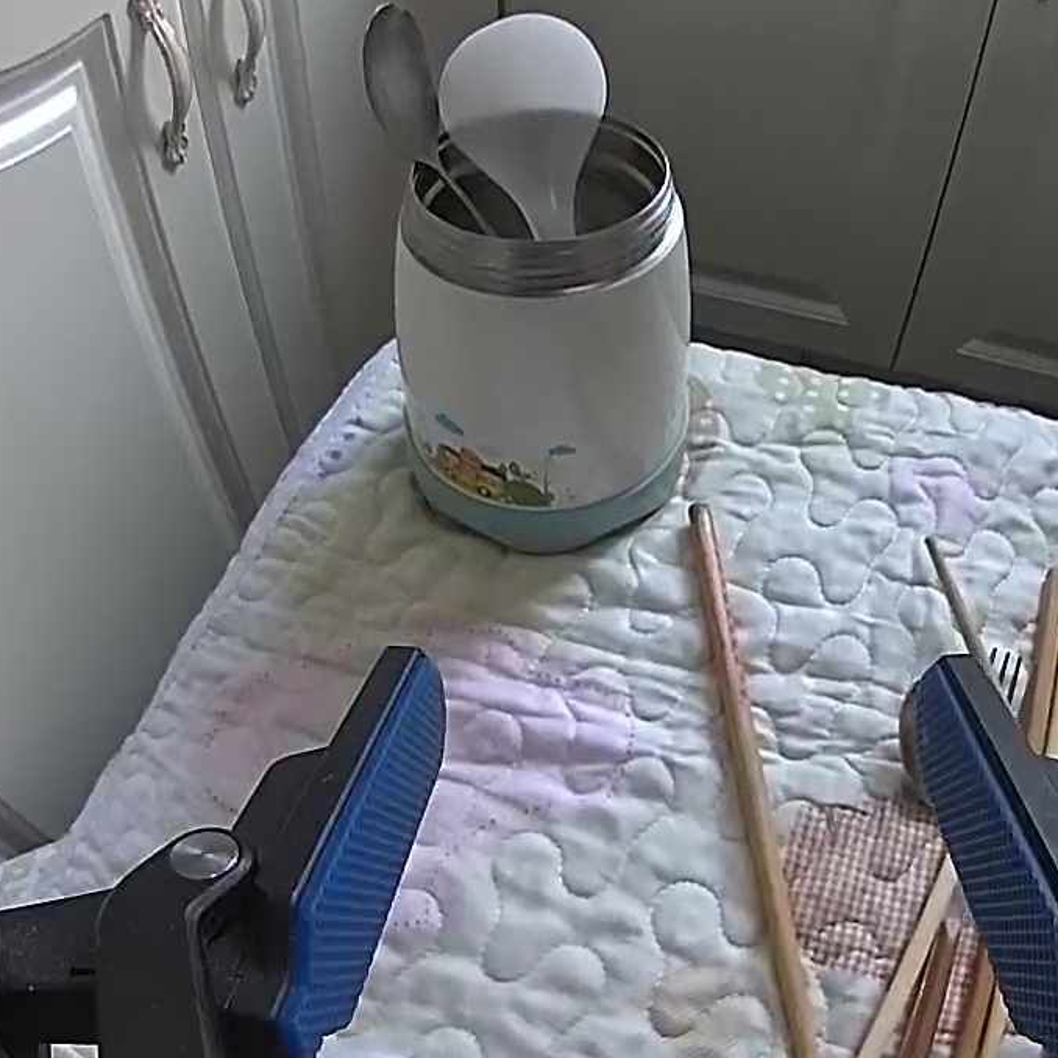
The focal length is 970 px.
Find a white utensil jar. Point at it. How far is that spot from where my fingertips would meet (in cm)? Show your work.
Where the fingertips would meet: at (672, 694), depth ≈ 13.1 cm
White utensil jar: at (540, 375), depth ≈ 28.5 cm
Forward = object depth - fingertip depth = 28.5 - 13.1 = 15.4 cm
Right of the fingertips ≈ -4.0 cm
Down from the fingertips ≈ -5.5 cm
Total distance = √(forward² + right² + down²) = √(15.4² + (-4.0)² + (-5.5)²) = 16.8 cm
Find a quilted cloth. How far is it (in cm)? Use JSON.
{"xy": [532, 921], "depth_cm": 25.0}
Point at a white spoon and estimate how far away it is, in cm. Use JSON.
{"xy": [525, 94], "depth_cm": 29.4}
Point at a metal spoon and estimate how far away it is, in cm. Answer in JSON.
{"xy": [395, 71], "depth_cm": 26.4}
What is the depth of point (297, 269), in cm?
63.0
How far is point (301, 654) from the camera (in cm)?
30.2
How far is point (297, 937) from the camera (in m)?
0.070
